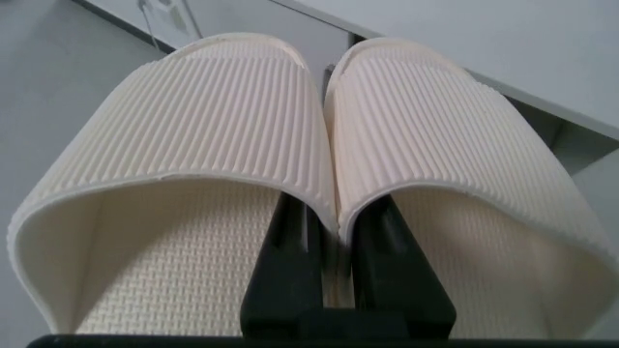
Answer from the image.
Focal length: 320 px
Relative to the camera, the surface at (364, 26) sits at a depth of thirty-six centimetres.
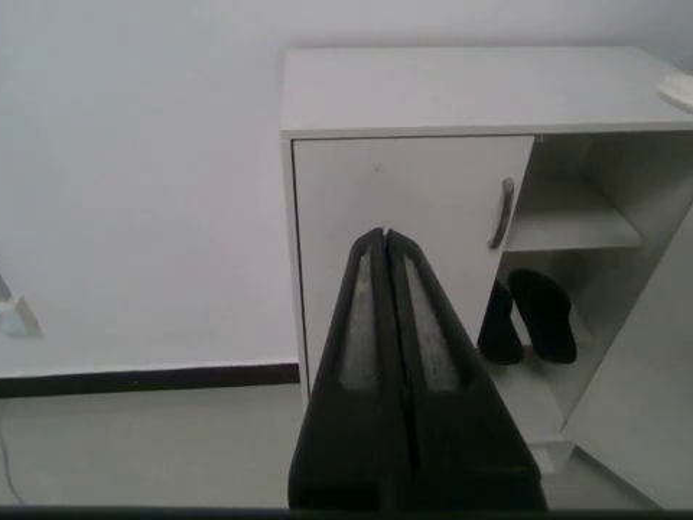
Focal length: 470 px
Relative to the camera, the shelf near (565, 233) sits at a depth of sixty-six centimetres.
